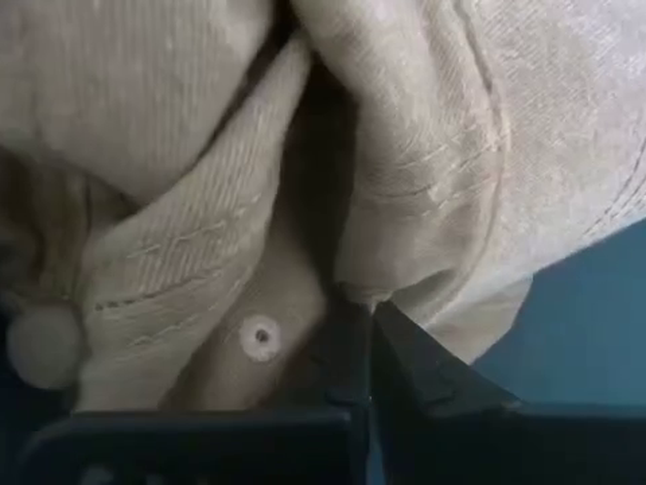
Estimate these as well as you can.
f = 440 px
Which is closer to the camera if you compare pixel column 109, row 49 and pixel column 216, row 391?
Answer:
pixel column 109, row 49
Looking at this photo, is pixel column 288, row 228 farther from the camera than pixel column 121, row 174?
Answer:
yes
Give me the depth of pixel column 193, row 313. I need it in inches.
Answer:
about 3.2 in
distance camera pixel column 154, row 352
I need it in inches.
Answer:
about 3.2 in
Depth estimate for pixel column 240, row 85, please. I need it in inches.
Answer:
about 2.8 in
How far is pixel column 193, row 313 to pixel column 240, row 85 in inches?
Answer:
about 1.6 in
